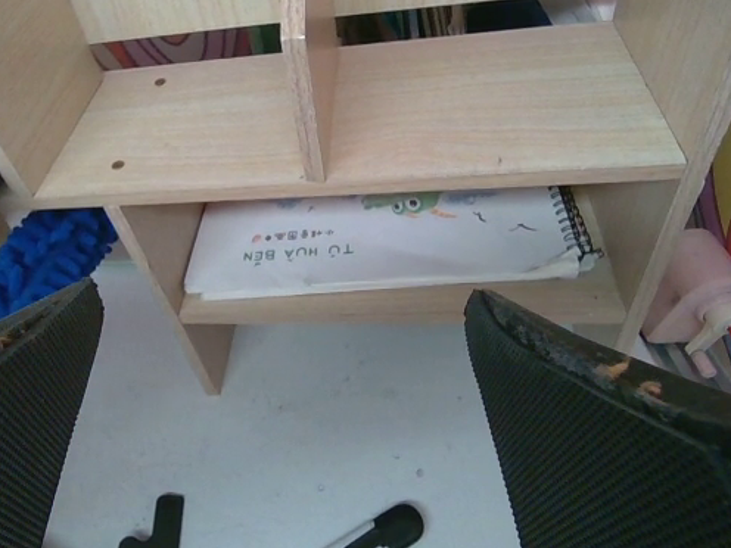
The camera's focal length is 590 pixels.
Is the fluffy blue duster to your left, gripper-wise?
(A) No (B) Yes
(B)
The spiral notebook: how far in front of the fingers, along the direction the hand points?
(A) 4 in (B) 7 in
(B)
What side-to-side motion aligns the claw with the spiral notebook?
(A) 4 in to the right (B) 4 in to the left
(A)
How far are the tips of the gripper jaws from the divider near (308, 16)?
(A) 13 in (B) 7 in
(B)
